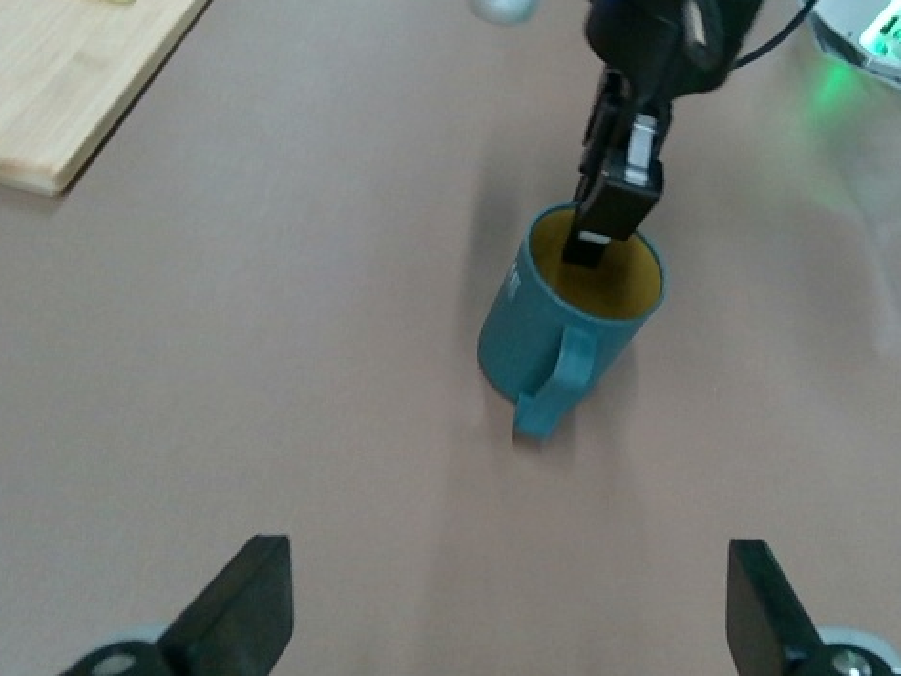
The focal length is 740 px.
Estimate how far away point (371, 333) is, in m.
0.422
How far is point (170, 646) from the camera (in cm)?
11.3
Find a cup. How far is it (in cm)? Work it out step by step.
Location: (562, 321)
Edges: (506, 276), (612, 361)
Size in the image = sqrt((612 - 506)^2 + (361 - 276)^2) = 136 px
True size: about 7.0 cm
Distance from the camera = focal length * true size / size in the image = 740 * 7.0 / 136 = 38.1 cm
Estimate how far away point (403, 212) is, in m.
0.490
